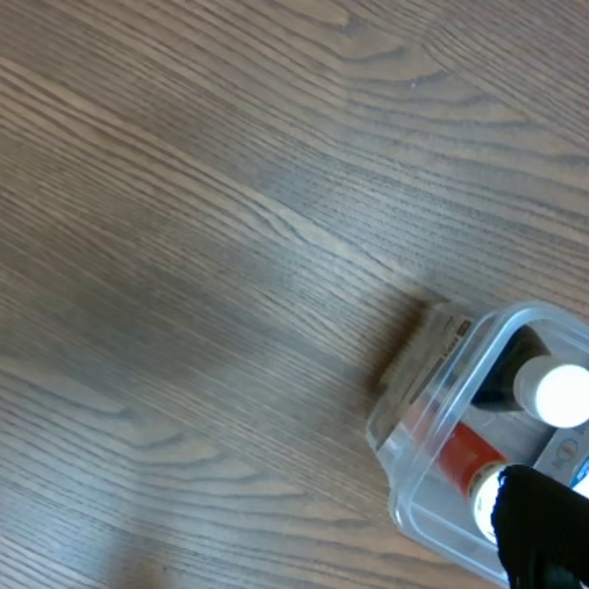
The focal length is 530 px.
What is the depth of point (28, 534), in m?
0.353
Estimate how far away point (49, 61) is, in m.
0.316
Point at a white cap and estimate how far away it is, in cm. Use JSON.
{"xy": [555, 385], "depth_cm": 23.6}
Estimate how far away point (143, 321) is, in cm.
33.9
